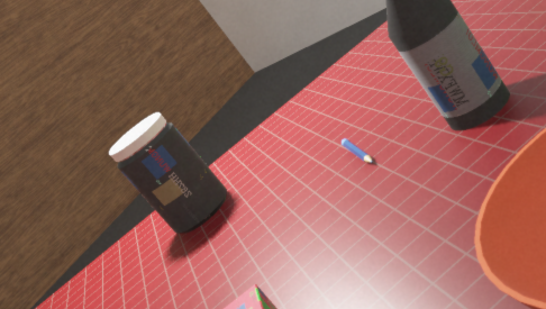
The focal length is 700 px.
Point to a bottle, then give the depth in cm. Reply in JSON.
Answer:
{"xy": [440, 50], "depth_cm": 55.5}

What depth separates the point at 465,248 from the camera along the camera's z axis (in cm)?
45.0

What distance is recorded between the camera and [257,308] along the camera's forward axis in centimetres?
50.5

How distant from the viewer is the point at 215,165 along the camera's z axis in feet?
3.327

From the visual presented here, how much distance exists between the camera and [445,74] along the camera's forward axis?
1.850ft

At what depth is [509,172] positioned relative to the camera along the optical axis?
15.57 inches

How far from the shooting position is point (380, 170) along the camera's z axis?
2.081 feet

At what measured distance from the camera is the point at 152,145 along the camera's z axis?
801 mm

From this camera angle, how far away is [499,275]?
1.098ft

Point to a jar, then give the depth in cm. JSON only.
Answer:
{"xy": [169, 174], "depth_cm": 81.0}
